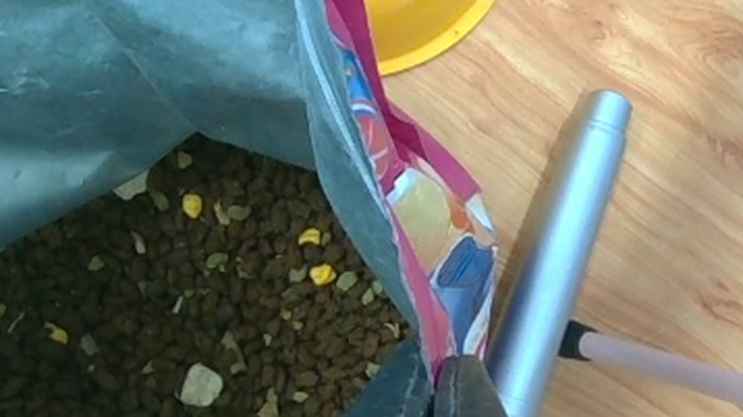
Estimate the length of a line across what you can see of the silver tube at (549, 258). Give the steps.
True size: about 3.8 cm
Edges: (514, 248), (585, 270)
Size in pixels = sqrt((585 - 514)^2 + (270 - 248)^2) = 74 px
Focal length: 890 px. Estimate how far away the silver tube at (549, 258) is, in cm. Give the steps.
Depth = focal length * true size / size in pixels = 890 * 3.8 / 74 = 45.7 cm
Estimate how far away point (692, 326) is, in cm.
49.5
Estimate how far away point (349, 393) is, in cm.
34.0
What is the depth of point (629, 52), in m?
0.51
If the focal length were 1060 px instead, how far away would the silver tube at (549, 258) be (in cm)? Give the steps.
Depth = focal length * true size / size in pixels = 1060 * 3.8 / 74 = 54.4 cm
